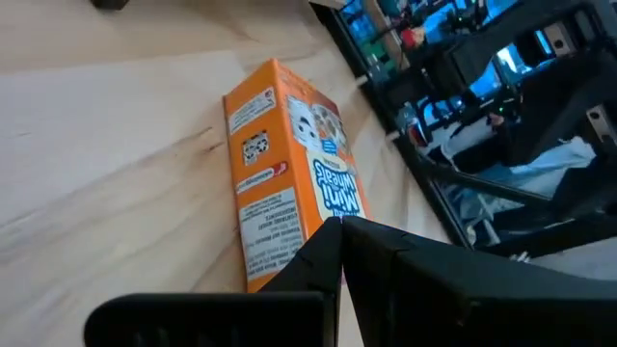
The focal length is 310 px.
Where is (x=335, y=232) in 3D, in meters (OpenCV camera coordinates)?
(0.007, 0.016, 0.088)

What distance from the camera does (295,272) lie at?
0.064 metres

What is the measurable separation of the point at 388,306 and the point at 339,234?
2.9 centimetres

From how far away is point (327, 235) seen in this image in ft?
0.278

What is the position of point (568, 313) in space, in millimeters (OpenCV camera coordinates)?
(29, 15, 35)

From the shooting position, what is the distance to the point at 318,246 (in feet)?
0.255

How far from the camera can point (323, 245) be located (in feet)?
0.257

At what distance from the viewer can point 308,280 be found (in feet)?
0.199

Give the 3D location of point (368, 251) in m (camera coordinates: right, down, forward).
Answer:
(0.014, 0.018, 0.074)

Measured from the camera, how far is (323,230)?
88 millimetres

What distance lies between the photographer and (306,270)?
65 millimetres

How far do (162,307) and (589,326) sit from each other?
4.9cm

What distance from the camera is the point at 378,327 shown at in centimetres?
6.7

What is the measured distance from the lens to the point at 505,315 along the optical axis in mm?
35
